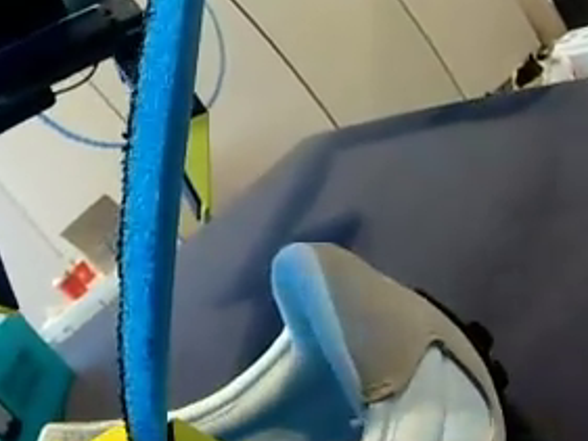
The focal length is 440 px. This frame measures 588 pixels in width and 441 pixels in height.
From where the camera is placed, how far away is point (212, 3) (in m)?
1.986

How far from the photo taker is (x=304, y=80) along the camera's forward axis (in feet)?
7.205

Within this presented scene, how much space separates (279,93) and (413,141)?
1726 millimetres

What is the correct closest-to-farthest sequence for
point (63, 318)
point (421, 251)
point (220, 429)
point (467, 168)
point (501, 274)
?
point (220, 429), point (501, 274), point (421, 251), point (467, 168), point (63, 318)

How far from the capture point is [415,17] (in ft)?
7.502

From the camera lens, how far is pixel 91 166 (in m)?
2.055

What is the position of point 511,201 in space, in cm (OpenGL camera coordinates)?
(15.8, 1.5, -28.9)

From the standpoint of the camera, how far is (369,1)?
2204 mm

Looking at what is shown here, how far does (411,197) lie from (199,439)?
344mm

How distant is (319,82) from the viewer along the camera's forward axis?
2213 millimetres

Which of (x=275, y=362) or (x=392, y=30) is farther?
(x=392, y=30)

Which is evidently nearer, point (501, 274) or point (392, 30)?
point (501, 274)

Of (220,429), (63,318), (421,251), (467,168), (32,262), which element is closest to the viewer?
(220,429)

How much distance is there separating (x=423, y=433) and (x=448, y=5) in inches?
108.64

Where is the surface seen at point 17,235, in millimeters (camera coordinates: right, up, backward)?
(-1482, -65, -2063)

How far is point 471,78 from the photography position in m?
2.439

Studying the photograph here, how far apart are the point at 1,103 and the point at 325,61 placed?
7.199 ft

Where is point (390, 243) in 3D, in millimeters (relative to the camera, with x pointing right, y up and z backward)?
(80, -17, -359)

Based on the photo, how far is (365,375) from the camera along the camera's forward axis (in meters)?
0.092

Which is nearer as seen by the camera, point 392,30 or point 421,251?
point 421,251

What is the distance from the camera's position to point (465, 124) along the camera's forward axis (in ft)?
1.508

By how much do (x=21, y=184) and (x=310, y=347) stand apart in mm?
2361

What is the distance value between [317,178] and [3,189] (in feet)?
6.740
